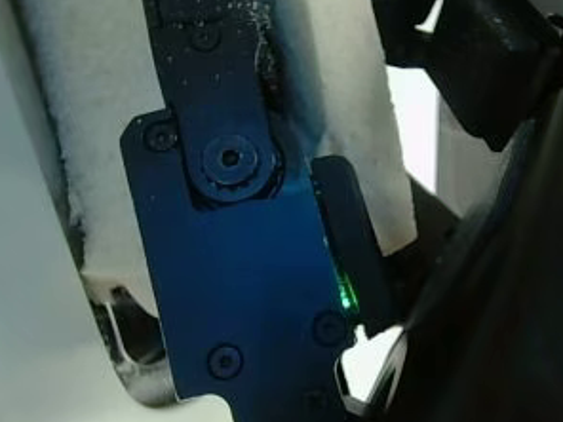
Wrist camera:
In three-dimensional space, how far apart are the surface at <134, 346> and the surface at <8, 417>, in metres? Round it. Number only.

0.03

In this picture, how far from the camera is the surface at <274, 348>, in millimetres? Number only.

72

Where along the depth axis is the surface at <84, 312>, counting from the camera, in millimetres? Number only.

118

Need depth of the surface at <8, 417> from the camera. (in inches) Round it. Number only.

4

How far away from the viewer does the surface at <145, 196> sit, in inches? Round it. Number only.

3

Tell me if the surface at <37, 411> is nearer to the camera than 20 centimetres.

yes

